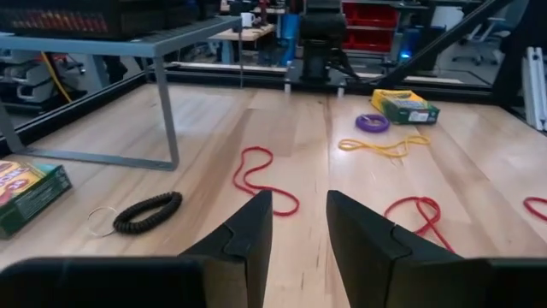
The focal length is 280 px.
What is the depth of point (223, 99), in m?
0.522
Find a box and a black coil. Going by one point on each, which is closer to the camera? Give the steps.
Box: pixel (405, 108), depth ~ 43.5 cm
Black coil: pixel (167, 200), depth ~ 26.3 cm
Depths: 26.3 < 43.5
Closer to the camera: black coil
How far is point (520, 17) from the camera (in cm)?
48.3
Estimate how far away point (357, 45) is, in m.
3.702
